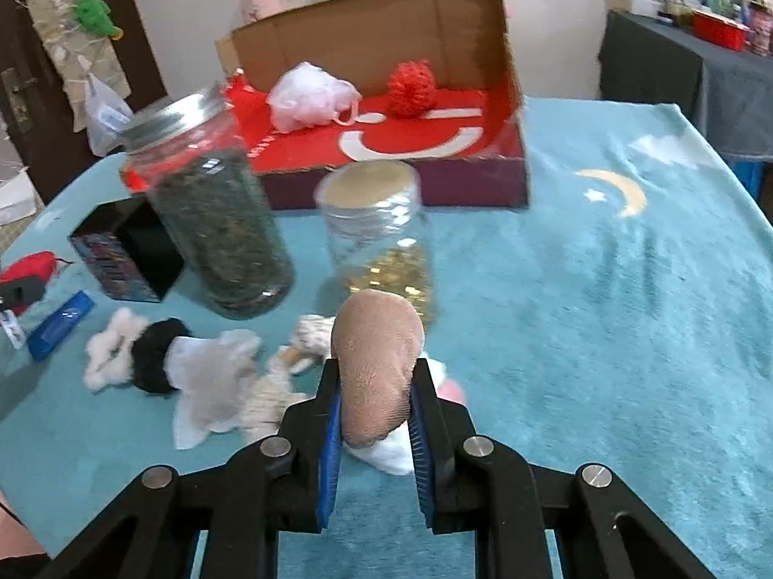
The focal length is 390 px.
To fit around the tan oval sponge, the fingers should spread 21 millimetres.
